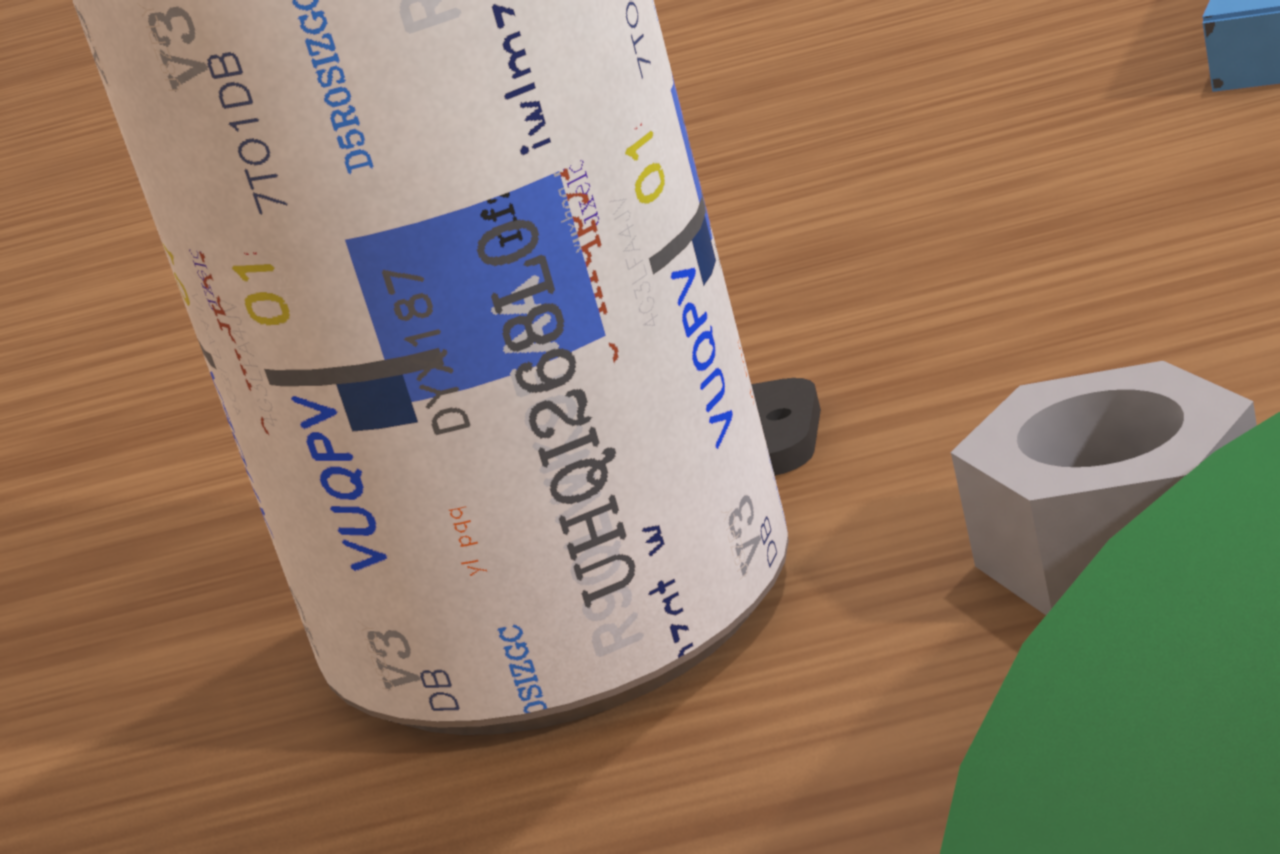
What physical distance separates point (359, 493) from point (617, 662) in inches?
1.48

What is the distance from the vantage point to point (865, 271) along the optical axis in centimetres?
37.1

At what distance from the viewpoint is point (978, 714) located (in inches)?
9.38

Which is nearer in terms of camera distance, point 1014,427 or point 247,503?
point 1014,427

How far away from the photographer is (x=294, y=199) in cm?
22.8

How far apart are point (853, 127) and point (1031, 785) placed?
0.904 feet

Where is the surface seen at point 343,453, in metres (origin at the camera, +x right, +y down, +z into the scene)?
(-0.035, 0.003, 0.242)

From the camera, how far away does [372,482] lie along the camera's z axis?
0.243 metres

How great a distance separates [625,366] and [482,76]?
0.128 feet

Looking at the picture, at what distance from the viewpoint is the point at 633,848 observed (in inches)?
9.12

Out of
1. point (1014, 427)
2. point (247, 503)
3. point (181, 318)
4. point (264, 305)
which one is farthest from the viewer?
point (181, 318)

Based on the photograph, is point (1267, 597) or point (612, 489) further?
point (612, 489)

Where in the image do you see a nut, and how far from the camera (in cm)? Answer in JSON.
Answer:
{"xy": [1083, 507], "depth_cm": 24.4}

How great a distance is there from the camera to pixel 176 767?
27.4 centimetres

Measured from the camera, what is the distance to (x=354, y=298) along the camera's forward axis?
0.232 meters

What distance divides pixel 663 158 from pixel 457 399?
0.125 feet

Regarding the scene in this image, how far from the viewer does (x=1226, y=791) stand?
0.631ft

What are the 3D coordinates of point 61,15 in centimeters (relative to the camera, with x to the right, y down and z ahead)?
(-23.8, -16.9, 85.5)
